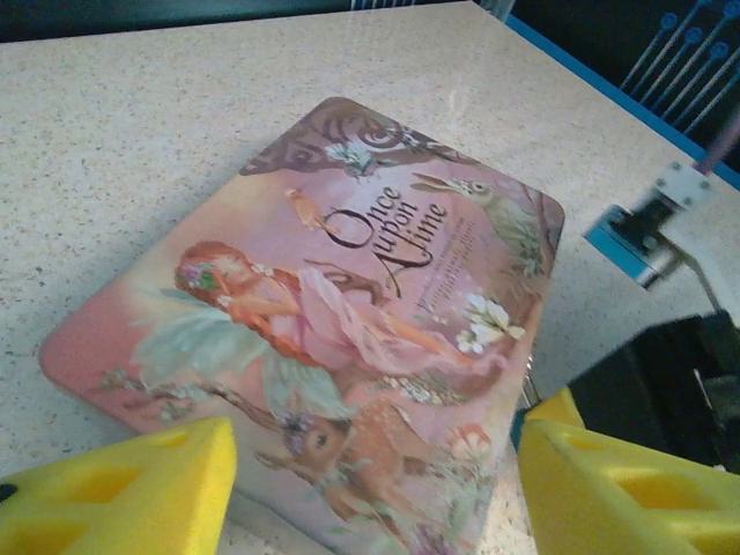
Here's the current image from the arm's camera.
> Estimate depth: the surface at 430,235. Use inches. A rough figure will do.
10
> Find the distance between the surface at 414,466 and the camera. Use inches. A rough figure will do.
7
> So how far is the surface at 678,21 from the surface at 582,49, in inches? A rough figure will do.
5
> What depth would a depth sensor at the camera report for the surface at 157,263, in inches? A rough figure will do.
8
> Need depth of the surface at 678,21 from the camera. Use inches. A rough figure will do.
23
